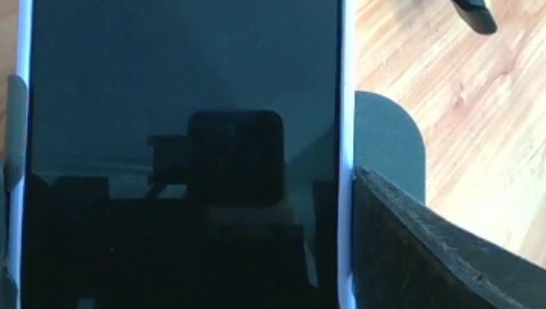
Relative to the camera, the point at 240,196 sits at a depth of 14.3 centimetres.
The range from the camera to the point at 63,250 is 13.8 centimetres.
Measured point to point, the point at 113,295 and the point at 418,26 are 22.2 centimetres apart.
